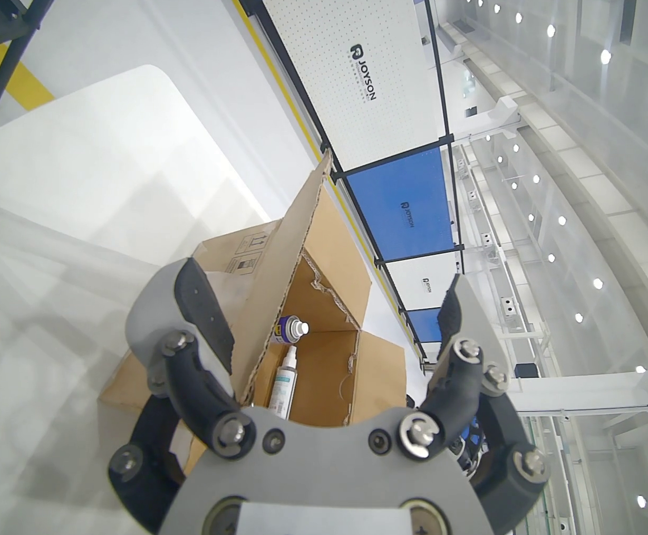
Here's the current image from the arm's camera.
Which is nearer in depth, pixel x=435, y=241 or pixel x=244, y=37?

pixel x=244, y=37

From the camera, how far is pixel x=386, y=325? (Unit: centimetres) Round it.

373 cm

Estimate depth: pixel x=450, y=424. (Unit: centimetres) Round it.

6 cm

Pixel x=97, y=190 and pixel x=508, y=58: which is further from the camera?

pixel x=508, y=58

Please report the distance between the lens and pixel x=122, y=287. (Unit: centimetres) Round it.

29 cm

